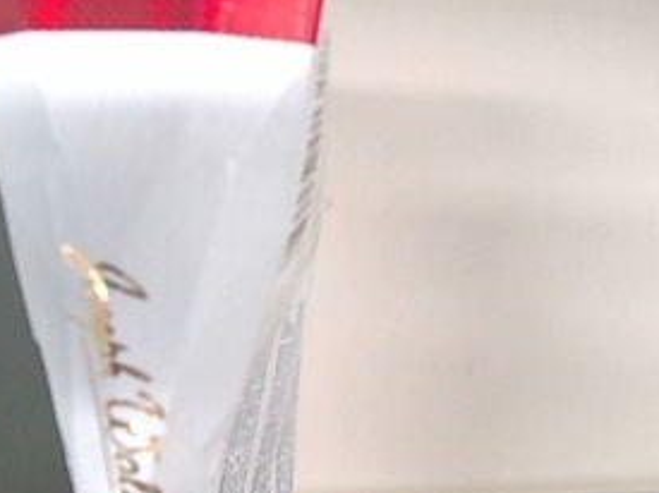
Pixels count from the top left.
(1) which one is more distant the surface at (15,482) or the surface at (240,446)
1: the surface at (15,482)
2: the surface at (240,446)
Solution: 1
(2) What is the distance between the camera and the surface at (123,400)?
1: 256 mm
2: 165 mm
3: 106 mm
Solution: 3
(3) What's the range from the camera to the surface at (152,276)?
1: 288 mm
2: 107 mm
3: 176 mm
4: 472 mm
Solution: 2
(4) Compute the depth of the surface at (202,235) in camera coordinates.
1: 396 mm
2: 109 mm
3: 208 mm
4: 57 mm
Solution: 2
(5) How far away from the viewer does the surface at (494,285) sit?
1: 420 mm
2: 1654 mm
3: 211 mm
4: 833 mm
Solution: 1
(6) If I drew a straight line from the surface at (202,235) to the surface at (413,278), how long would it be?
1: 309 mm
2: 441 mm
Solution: 1
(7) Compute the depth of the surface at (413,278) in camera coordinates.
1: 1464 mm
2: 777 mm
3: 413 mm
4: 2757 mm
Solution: 3
